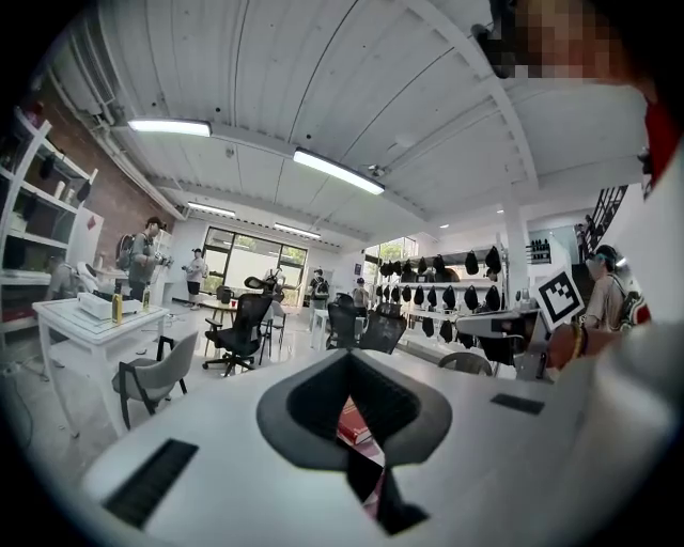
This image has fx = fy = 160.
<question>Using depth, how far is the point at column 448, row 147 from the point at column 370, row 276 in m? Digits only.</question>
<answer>4.5</answer>
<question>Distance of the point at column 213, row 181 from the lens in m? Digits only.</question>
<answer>2.4</answer>
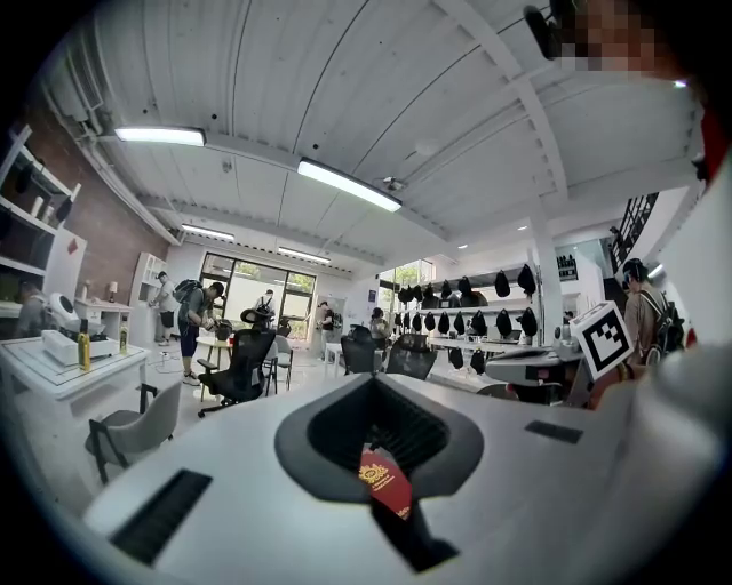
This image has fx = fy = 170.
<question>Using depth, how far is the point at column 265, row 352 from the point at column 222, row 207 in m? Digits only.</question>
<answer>2.9</answer>
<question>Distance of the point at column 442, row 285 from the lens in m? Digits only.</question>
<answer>2.3</answer>
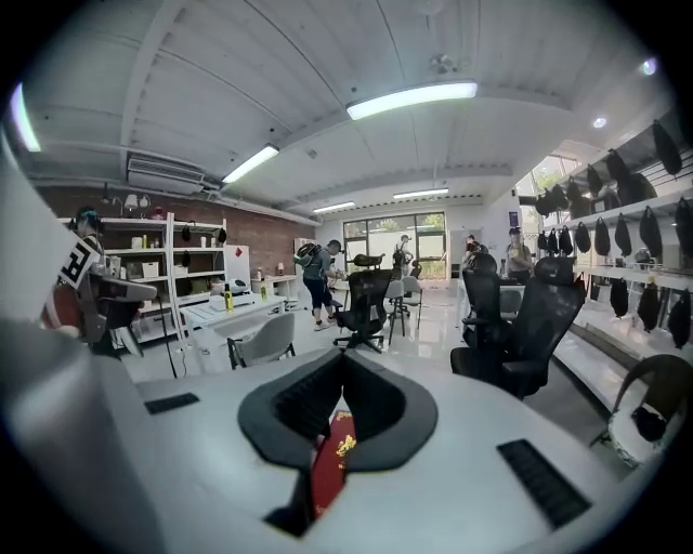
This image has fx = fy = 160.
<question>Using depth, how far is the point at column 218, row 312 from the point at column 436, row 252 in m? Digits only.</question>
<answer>4.7</answer>
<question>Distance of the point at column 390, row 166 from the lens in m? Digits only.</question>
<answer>2.7</answer>
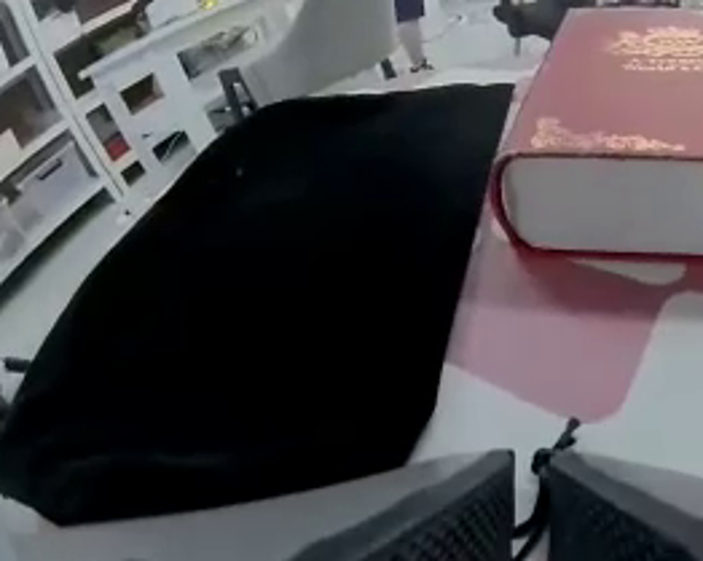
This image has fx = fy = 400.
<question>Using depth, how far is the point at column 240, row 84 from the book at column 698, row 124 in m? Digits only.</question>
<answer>1.1</answer>
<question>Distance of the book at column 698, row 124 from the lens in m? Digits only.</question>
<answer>0.1</answer>
